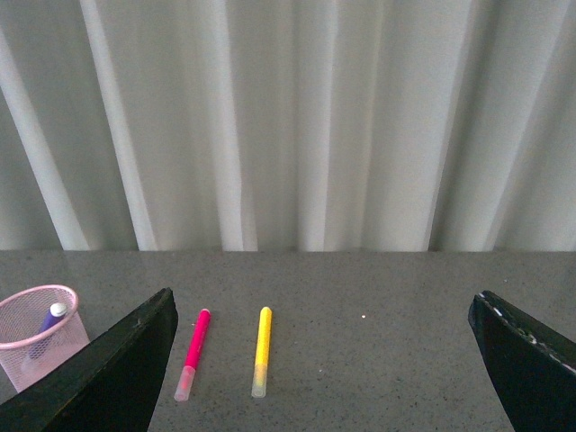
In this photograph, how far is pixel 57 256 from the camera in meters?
0.64

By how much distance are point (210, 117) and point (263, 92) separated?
0.09m

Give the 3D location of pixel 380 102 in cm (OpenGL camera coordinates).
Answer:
(14.5, 18.7, -56.4)

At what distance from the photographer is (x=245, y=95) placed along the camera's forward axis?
0.52m

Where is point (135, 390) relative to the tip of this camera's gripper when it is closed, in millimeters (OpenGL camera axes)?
(-42, -15, 21)

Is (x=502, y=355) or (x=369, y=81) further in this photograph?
(x=369, y=81)

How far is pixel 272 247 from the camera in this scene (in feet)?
2.30

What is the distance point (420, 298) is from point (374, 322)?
0.308ft

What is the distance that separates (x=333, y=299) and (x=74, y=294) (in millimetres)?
340

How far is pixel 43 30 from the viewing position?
496 millimetres

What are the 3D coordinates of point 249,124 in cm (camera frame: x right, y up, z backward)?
(-5.9, 14.7, -54.9)

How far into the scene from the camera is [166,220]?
64.1cm

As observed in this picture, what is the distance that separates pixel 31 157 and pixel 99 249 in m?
0.20

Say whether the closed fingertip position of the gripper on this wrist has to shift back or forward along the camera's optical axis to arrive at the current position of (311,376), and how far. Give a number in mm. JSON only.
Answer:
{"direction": "forward", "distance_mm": 318}

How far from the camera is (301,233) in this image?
0.67m

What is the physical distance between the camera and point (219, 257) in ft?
2.09

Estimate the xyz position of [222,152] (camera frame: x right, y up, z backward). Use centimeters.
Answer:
(-10.2, 10.6, -55.9)

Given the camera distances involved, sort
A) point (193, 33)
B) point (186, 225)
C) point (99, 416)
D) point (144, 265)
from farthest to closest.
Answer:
point (186, 225), point (144, 265), point (193, 33), point (99, 416)

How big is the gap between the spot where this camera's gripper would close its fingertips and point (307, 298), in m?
0.45

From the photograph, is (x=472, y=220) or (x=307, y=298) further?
(x=472, y=220)

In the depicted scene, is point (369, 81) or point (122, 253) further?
point (122, 253)

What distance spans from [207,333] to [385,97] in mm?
437

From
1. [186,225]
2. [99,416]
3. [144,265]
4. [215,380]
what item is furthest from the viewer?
[186,225]

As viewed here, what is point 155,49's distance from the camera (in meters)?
0.51

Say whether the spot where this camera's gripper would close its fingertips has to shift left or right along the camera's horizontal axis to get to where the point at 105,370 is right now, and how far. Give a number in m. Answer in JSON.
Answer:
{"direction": "left", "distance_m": 0.043}

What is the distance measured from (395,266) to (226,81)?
399 millimetres

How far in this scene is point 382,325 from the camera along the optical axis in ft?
1.61
